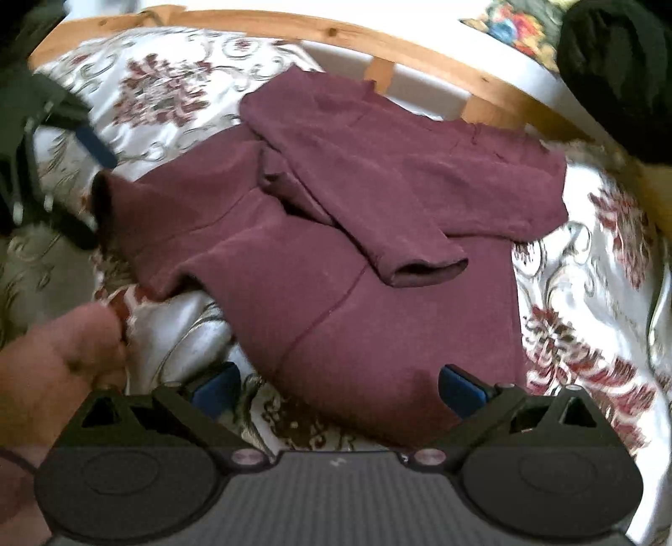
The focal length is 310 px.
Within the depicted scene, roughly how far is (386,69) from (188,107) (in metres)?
0.341

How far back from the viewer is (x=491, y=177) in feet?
0.997

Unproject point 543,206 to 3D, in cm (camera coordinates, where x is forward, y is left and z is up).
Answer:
(29.2, -23.3, 9.8)

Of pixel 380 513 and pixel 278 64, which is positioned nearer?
pixel 380 513

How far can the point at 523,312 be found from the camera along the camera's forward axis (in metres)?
0.239

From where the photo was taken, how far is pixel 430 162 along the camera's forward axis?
0.297 meters

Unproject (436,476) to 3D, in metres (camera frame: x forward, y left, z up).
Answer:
(0.049, -0.018, -0.035)

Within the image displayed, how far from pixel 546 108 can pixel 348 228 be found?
50.7 cm

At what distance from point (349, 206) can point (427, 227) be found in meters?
0.068

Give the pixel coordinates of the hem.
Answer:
(378,399)

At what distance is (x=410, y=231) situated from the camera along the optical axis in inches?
9.45

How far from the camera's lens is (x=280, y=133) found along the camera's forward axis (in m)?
0.288

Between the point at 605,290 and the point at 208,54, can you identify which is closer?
the point at 605,290

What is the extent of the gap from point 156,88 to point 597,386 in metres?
0.588

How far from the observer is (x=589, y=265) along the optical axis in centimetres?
25.6

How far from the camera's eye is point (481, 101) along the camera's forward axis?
440mm

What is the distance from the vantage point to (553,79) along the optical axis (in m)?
0.409

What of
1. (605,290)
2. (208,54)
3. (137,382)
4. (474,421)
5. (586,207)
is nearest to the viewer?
(474,421)
